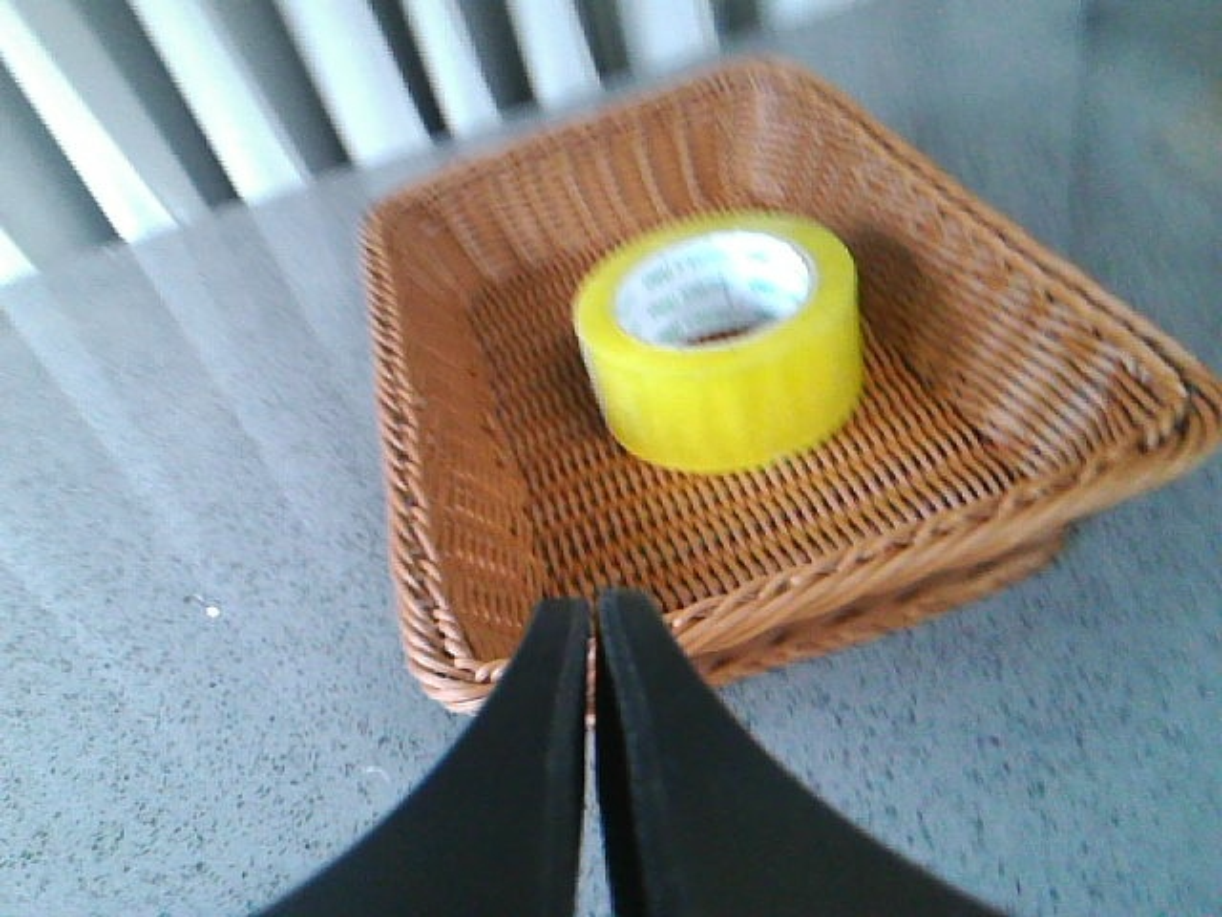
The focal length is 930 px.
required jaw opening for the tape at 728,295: 4.1 inches
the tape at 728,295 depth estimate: 16.4 inches
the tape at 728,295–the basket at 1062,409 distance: 6.0 inches
